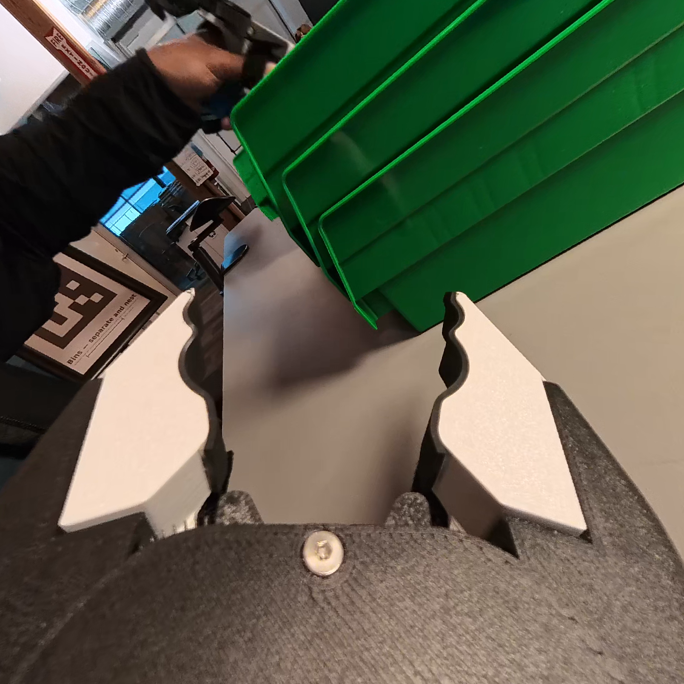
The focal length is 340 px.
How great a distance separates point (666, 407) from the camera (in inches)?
5.04

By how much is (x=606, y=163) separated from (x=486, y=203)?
56 mm

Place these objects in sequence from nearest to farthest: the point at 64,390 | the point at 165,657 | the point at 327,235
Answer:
1. the point at 165,657
2. the point at 327,235
3. the point at 64,390

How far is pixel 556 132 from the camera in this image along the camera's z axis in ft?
0.48

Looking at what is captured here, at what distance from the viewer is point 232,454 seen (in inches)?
10.19

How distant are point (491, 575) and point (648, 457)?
0.11 metres

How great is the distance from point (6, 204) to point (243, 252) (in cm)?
32.0

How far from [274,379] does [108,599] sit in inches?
9.66

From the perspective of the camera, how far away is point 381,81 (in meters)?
0.13

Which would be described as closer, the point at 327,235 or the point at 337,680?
the point at 337,680

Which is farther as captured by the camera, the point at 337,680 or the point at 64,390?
the point at 64,390

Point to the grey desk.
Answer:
(579, 395)

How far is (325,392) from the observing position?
24.1cm

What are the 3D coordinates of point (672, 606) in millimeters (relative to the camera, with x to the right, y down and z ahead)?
(47, 38, 55)

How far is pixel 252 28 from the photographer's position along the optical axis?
0.964 ft

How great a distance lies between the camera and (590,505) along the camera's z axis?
0.218 ft

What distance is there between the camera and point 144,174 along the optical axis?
373 mm

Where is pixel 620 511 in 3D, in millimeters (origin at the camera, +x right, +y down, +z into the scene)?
(49, 29, 66)
